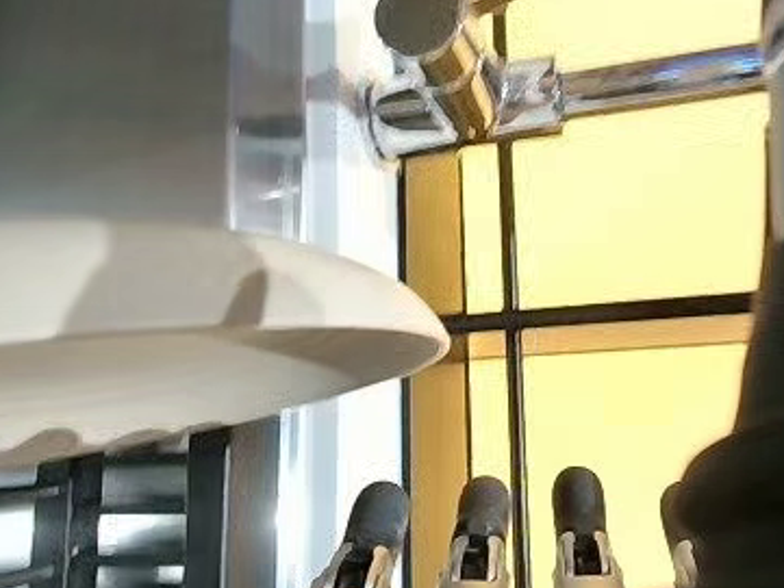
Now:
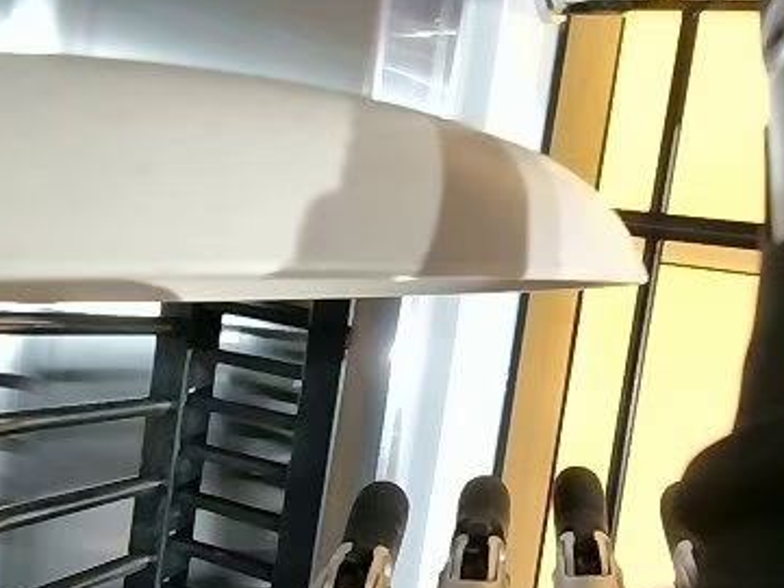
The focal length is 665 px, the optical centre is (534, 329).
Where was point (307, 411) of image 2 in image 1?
[194, 547]
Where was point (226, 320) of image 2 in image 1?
[107, 475]
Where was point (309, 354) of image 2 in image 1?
[191, 489]
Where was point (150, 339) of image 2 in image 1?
[27, 511]
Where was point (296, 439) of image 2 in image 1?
[186, 578]
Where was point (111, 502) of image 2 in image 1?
out of view
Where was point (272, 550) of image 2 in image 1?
out of view
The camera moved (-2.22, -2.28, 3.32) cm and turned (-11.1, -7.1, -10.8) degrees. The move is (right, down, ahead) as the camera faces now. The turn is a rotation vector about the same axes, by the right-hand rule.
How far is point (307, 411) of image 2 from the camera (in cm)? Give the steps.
Match in image 1: (194, 547)
Lens distortion: small
Corrected for the turn = (194, 547) rotated by (11.1, 7.1, 10.8) degrees = (282, 351)
Disparity in y = 351 - 411 = -60 px
Pixels from centre = 351 - 329 = 22 px
Depth = (focal length × move down - pixels from centre × move ahead) / disparity = (665 × (-2.28) - 22 × 3.32) / (-60) = (-1516.2 - 73.04) / (-60) = -1589.24 / (-60) = 26.5 cm
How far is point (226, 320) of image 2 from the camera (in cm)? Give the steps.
Match in image 1: (107, 475)
Lens distortion: small
Corrected for the turn = (107, 475) rotated by (11.1, 7.1, 10.8) degrees = (213, 271)
Disparity in y = 271 - 320 = -49 px
Pixels from centre = 271 - 329 = -58 px
Depth = (focal length × move down - pixels from centre × move ahead) / disparity = (665 × (-2.28) - (-58) × 3.32) / (-49) = (-1516.2 - (-192.56)) / (-49) = -1323.64 / (-49) = 27.0 cm
